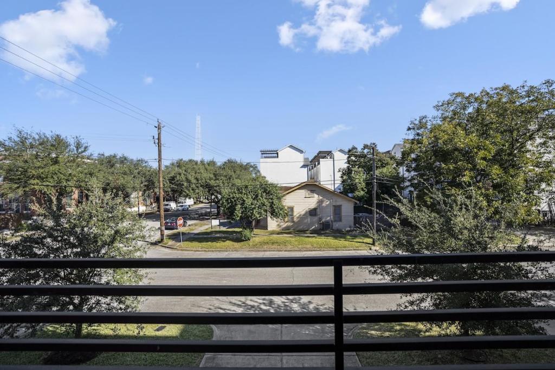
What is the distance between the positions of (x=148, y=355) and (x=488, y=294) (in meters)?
5.61

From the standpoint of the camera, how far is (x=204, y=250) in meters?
18.4

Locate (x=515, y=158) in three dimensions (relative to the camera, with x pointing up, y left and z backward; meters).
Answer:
(1.24, -11.31, -14.33)

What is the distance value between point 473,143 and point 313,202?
1383cm

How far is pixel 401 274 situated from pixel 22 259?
510 cm

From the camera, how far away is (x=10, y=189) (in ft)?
76.1

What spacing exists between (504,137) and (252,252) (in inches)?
593

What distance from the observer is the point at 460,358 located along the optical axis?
191 inches

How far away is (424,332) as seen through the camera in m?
5.74

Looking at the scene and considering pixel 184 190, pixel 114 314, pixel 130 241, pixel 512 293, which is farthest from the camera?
pixel 184 190

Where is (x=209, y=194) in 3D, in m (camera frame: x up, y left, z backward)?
(-0.98, 7.27, -32.16)

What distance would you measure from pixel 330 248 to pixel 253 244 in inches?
197

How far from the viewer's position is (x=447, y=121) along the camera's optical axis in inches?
691

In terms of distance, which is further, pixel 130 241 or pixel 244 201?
pixel 244 201

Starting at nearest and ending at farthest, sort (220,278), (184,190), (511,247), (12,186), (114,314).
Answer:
(114,314)
(511,247)
(220,278)
(12,186)
(184,190)

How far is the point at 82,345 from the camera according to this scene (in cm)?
151

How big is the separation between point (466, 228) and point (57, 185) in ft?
88.2

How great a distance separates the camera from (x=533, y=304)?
15.1 feet

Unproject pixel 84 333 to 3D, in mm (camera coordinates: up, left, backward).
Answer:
(-2955, 3833, -5988)

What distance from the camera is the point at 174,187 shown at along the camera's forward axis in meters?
35.3

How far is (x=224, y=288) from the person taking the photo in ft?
4.92

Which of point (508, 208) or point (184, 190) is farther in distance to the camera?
point (184, 190)

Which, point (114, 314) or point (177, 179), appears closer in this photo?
point (114, 314)
